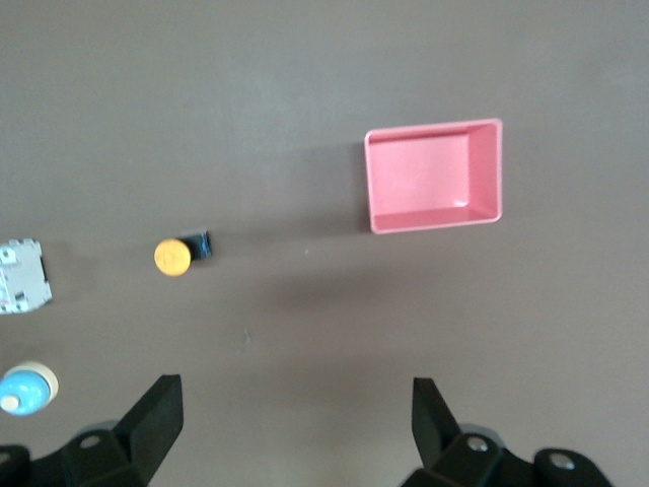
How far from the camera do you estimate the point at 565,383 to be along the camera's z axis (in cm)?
55.3

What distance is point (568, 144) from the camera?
484 mm

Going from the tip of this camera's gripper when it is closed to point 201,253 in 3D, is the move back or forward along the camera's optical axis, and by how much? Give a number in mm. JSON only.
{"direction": "forward", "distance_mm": 296}

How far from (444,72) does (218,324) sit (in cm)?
41.9

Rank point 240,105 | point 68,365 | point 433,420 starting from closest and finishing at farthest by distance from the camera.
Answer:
point 433,420, point 240,105, point 68,365

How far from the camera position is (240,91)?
0.454 metres

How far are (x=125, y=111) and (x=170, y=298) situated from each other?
0.232m

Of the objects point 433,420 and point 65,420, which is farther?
point 65,420

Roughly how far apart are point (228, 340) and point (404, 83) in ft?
1.277

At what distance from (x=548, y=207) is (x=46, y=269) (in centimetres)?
63.9

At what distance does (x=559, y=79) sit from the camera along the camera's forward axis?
1.533ft

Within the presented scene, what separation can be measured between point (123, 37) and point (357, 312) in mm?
428

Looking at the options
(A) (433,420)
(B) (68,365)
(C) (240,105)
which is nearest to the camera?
(A) (433,420)

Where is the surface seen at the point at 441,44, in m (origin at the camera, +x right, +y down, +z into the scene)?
(0.133, -0.234, 0.453)

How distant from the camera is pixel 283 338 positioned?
0.520m

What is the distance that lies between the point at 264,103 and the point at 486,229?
316 millimetres

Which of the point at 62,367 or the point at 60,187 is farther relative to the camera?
the point at 62,367

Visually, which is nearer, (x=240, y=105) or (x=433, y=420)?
(x=433, y=420)

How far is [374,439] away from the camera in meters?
0.558

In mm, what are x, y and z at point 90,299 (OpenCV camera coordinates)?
(-302, 70, 497)

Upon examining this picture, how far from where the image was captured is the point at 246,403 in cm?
53.7

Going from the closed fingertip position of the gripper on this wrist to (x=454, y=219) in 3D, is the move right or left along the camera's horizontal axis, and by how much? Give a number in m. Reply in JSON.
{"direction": "right", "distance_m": 0.155}

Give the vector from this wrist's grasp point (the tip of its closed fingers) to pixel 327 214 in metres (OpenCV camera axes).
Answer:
(0.011, -0.098, 0.325)

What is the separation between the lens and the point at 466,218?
44.1cm

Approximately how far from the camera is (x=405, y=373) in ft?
1.767

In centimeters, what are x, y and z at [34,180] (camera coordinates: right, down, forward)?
(-34.8, -7.7, 46.3)

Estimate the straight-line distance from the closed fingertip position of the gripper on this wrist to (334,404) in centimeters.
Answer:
41.3
